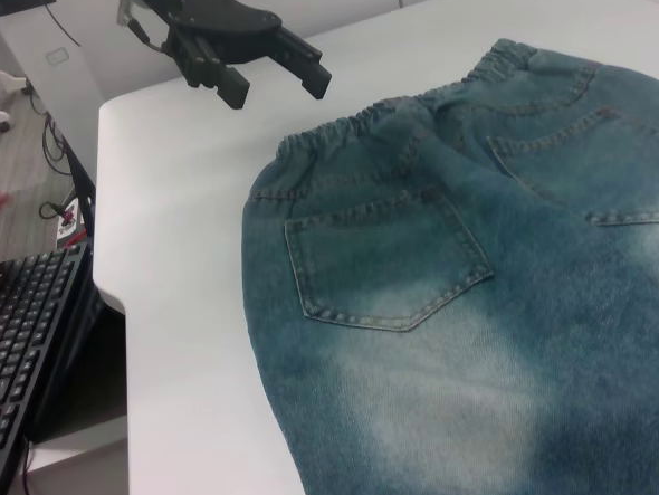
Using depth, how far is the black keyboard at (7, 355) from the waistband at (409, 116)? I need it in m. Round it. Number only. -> 0.54
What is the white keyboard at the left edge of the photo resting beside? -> The keyboard is actually black, and it sits beside the white table.
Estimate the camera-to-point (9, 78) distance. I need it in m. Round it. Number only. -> 3.14
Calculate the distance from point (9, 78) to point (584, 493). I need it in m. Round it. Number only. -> 3.39
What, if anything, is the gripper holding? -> The gripper is holding nothing; its jaws are open and empty above the white surface.
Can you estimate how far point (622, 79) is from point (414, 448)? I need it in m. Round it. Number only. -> 0.39
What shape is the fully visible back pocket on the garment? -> It is a five-sided pocket with a straight top and a bottom that comes to a blunt point.
